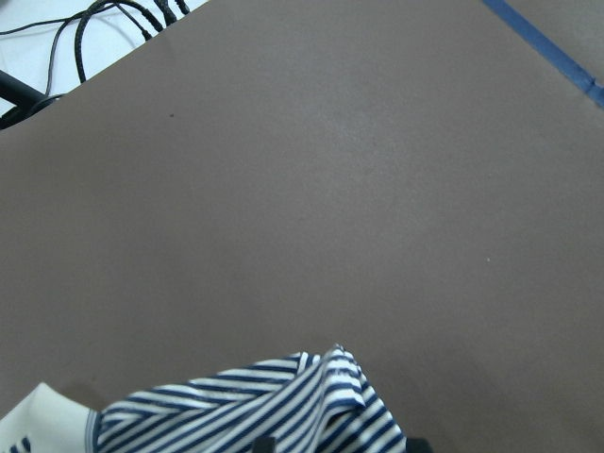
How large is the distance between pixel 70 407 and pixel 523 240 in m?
0.25

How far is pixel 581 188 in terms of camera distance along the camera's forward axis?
22.4cm

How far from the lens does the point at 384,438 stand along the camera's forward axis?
186 millimetres

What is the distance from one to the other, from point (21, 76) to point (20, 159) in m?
0.27

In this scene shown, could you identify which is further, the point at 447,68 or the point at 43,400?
the point at 447,68

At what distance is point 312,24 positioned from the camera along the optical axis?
1.005 feet

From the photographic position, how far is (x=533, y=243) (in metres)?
0.22

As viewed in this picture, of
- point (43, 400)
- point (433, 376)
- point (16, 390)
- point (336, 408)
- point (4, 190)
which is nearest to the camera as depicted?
point (336, 408)

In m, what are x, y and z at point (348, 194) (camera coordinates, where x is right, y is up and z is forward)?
(0.026, 0.018, 0.254)

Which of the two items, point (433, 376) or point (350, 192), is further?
point (350, 192)

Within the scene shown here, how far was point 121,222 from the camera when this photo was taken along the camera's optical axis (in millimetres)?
284

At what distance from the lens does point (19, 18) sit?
1.868ft

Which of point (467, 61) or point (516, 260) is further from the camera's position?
point (467, 61)

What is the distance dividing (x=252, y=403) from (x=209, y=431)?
0.077 feet

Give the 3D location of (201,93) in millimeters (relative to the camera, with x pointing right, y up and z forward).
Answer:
(-72, 93, 308)

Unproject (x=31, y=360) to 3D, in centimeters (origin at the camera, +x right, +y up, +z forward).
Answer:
(-16.5, -8.2, 26.4)

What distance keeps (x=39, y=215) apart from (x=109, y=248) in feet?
0.22

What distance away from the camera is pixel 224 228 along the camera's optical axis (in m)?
0.27

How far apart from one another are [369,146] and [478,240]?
83 mm

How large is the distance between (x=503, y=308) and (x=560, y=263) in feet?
0.12

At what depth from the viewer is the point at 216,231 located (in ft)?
0.87

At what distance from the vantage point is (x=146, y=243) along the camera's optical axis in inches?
10.79

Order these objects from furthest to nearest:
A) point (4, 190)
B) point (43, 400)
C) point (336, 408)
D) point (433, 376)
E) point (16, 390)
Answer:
point (4, 190) → point (16, 390) → point (43, 400) → point (433, 376) → point (336, 408)
